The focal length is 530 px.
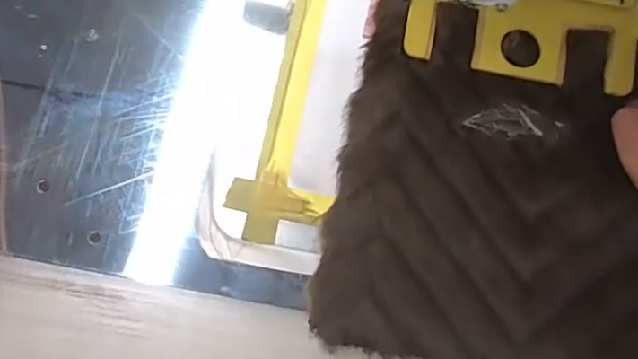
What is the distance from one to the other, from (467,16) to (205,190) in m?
0.242

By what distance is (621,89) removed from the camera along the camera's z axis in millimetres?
385

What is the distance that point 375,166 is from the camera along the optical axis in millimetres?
384

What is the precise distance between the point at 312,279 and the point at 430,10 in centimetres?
22.5

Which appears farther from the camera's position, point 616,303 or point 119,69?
point 119,69

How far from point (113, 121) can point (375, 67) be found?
202 millimetres

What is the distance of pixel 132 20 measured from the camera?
433 mm

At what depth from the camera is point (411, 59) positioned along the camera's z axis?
0.400m

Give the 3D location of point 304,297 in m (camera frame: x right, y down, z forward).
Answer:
(-0.008, 0.084, 0.390)

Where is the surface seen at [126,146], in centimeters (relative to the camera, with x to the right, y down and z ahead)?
(-14.1, -2.6, 41.7)

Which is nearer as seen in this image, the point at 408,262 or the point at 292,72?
the point at 408,262

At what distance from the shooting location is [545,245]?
0.371 meters

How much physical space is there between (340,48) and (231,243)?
6.60 inches

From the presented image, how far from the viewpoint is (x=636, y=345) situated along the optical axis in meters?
0.357

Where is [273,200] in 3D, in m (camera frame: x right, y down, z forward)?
(-0.032, 0.015, 0.402)

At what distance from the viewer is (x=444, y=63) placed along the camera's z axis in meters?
0.398

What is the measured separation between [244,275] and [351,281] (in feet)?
0.264

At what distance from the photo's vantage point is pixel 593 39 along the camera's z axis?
0.393 metres

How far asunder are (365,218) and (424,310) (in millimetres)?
76

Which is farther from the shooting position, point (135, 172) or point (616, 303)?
point (135, 172)

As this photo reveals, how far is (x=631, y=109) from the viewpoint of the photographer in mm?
367
